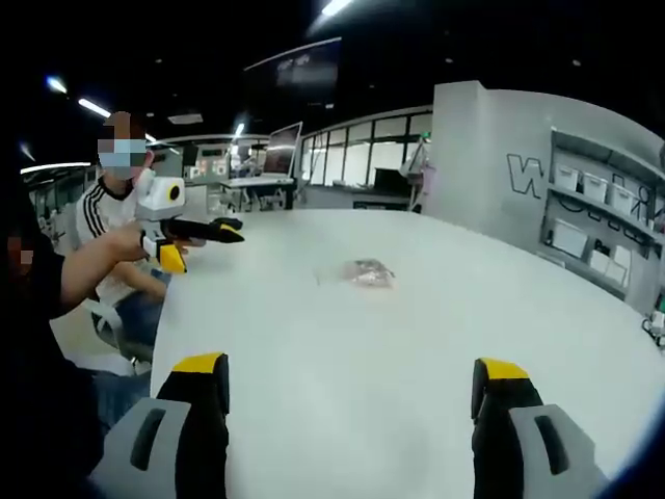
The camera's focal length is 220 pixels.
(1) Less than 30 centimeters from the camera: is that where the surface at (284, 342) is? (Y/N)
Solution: Y
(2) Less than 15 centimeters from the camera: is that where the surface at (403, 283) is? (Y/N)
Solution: N
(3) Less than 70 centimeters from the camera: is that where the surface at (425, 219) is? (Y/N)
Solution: N
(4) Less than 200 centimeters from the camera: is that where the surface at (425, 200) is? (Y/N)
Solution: N
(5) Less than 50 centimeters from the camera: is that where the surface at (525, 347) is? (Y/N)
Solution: Y
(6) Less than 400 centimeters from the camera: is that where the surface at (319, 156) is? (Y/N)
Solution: N
